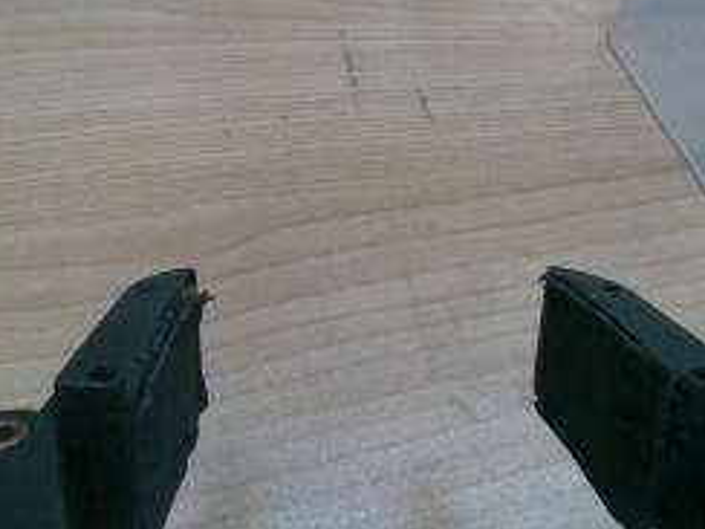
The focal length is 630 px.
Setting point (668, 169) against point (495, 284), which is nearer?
point (495, 284)

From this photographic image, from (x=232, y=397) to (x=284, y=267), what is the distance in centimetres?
3.9

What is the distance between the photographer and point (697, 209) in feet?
0.626

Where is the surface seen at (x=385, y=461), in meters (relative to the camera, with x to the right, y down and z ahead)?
(0.007, 0.044, 0.140)

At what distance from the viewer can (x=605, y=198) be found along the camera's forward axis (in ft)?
0.625

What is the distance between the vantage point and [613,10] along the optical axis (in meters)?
0.246

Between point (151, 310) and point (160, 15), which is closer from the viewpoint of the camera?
point (151, 310)

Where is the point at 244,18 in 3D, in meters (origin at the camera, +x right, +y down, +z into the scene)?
(-0.040, -0.090, 0.228)

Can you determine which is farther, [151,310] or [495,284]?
[495,284]

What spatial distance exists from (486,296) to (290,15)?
13.2 centimetres

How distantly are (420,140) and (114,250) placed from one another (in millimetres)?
98

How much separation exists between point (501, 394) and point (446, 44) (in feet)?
0.435

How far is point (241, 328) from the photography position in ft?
0.513

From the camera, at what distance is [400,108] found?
0.207 meters

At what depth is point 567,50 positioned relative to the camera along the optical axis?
9.06 inches

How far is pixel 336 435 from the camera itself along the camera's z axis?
143 mm

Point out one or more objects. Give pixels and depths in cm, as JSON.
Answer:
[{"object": "table", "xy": [125, 117], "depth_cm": 19.6}]

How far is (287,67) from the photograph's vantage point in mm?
214
